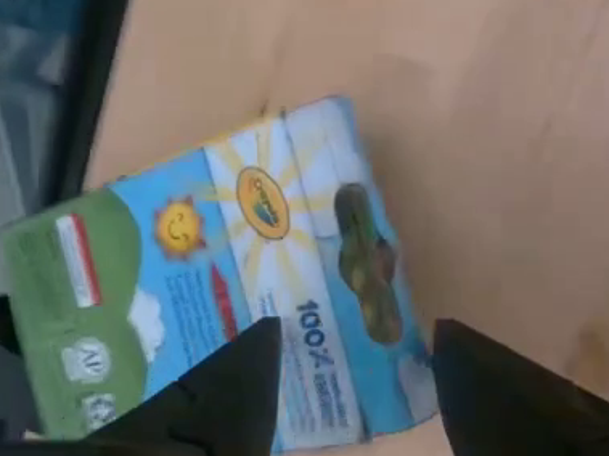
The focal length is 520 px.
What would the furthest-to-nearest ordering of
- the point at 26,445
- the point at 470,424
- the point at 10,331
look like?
1. the point at 10,331
2. the point at 470,424
3. the point at 26,445

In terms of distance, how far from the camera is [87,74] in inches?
6.93

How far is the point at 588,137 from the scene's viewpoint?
11.3 centimetres

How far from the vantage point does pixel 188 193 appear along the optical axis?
127 mm

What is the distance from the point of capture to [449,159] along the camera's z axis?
127 mm

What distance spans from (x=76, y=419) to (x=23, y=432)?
0.194 feet

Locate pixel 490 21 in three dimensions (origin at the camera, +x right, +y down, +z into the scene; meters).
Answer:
(0.043, -0.048, 0.121)

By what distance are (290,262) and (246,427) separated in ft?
0.158

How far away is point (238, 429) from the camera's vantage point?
69 millimetres

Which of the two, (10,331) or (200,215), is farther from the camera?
(10,331)

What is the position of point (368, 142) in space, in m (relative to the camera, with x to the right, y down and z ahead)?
(0.017, -0.022, 0.136)

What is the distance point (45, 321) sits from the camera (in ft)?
0.494

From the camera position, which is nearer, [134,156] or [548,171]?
[548,171]

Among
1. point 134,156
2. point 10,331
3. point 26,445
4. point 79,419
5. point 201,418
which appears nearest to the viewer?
point 26,445

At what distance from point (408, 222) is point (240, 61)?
0.067 metres

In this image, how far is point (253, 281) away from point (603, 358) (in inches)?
3.20

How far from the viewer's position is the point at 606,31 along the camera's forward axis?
0.364ft

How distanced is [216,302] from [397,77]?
2.81 inches

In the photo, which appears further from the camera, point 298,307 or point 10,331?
point 10,331

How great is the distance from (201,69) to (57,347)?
9.1 centimetres

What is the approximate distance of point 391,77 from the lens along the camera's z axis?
132mm

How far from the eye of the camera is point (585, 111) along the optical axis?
113 mm

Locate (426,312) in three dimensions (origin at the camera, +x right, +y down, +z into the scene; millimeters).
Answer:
(31, 21, 130)
